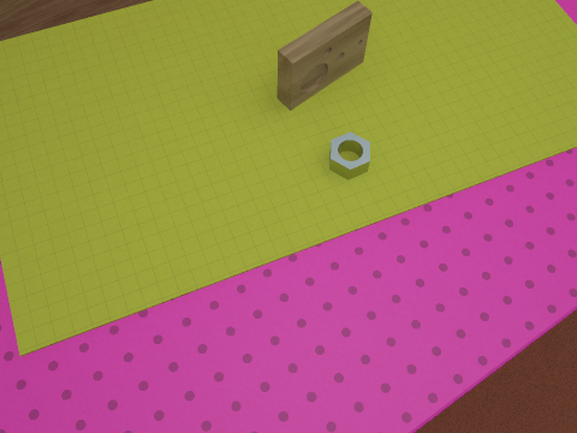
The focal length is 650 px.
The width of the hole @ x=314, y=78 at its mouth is 3.8 cm.
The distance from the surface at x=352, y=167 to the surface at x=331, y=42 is 12.7 cm.
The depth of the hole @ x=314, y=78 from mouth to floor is 0.6 cm.
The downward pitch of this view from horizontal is 63°.
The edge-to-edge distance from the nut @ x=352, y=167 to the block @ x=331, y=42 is 6.4 cm.
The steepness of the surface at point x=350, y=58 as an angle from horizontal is 90°.
